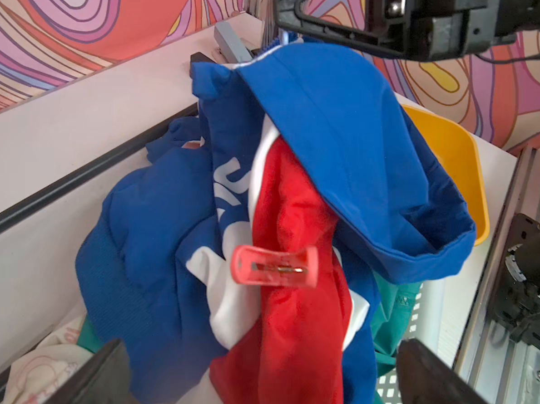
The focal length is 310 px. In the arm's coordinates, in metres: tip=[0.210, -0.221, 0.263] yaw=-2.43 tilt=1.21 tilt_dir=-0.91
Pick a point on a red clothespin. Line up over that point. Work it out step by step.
Red clothespin: at (274, 265)
Going straight down, the gripper lands at: (239, 397)
Gap right in the picture ≈ 0.008 m
Gap up in the picture ≈ 0.035 m
Picture right, in the arm's axes = (cos(yaw), sin(yaw)) = (cos(-2.43), sin(-2.43)) = (-0.757, -0.653)
Picture up, in the arm's axes = (-sin(yaw), cos(yaw)) = (0.653, -0.757)
Move = gap right × picture right + gap up × picture up = 0.008 × (-0.757, -0.653) + 0.035 × (0.653, -0.757) = (0.017, -0.032) m
New position = tip + move = (0.210, -0.221) + (0.017, -0.032) = (0.227, -0.253) m
Distance to move = √(0.017² + (-0.032)²) = 0.036 m
Lined up before the move (within 0.02 m)? 0.036 ≥ 0.02, so no
